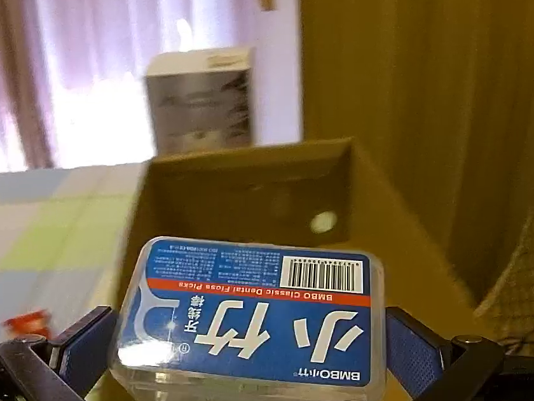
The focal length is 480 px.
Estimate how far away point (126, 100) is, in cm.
157.5
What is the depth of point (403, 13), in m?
0.669
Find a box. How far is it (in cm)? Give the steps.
Location: (198, 93)
Edges: (149, 105), (251, 96)
Size in the image = sqrt((251 - 149)**2 + (105 - 96)**2) = 102 px
True size ~ 12.9 cm
Distance = focal length * true size / size in the image = 480 * 12.9 / 102 = 60.7 cm
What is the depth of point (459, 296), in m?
0.263
